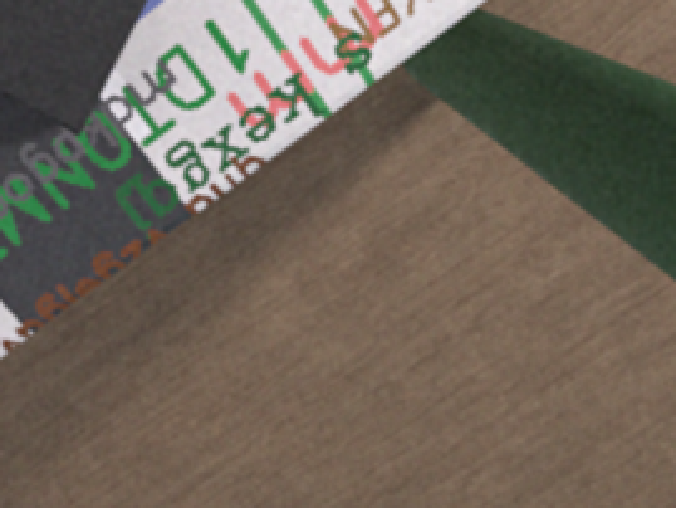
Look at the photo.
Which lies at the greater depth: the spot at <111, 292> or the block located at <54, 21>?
The spot at <111, 292>

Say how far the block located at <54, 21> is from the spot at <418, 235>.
104.1 centimeters

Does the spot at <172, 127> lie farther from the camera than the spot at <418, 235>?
Nope

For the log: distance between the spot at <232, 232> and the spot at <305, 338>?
15.4 centimeters

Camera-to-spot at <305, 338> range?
122.3 centimeters

